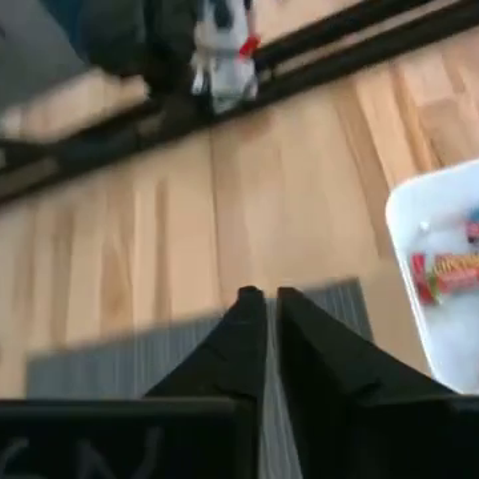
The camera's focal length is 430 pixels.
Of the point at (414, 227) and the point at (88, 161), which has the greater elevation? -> point at (414, 227)
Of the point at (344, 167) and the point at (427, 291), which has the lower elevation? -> point at (344, 167)
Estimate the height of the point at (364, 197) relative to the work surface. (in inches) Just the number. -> 0.0
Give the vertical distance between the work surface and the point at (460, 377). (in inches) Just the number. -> 0.8
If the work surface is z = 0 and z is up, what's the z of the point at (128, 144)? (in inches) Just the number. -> 0.8
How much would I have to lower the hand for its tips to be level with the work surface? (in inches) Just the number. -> 9.6
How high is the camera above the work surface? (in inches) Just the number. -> 13.6
